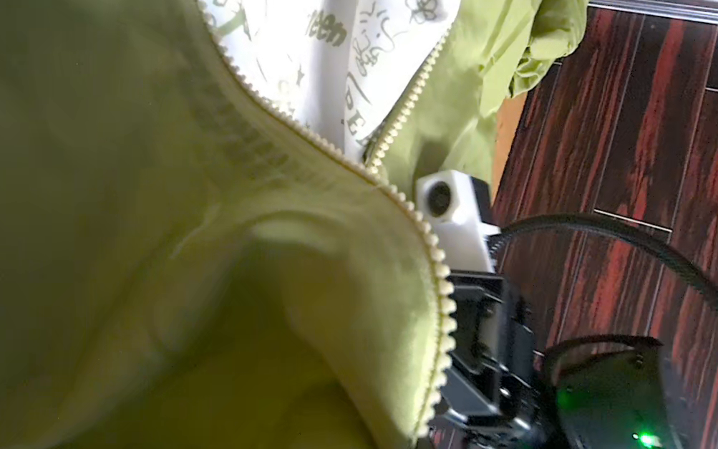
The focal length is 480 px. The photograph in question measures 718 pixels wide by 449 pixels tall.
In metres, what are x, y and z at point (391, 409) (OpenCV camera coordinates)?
(0.007, 0.031, 0.090)

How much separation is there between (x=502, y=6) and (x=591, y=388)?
0.935 ft

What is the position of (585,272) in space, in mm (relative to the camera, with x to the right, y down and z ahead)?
(355, 68, 729)

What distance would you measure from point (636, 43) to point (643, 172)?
21.5 centimetres

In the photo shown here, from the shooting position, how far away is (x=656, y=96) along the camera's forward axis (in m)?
0.738

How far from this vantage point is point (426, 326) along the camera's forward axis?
96 mm

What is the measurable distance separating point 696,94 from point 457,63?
584mm

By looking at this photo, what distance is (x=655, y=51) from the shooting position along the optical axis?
754mm

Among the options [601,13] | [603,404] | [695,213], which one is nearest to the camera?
[603,404]

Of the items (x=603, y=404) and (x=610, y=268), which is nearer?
(x=603, y=404)

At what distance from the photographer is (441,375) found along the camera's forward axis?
96 millimetres

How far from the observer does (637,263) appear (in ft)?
2.309

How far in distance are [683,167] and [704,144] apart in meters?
0.048

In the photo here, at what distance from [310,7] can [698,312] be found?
0.721m

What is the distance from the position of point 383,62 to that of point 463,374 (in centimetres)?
13.1

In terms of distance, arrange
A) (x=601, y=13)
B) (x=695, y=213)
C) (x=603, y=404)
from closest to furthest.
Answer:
(x=603, y=404) → (x=695, y=213) → (x=601, y=13)

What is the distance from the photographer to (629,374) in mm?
251

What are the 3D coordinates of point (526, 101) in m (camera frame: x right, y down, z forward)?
(0.298, -0.203, 0.816)

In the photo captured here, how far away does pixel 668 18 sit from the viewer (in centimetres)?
75.6

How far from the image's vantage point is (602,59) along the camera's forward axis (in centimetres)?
78.1

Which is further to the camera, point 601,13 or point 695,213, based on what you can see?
point 601,13

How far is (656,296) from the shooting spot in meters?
0.687

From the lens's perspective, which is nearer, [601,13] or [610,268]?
[610,268]
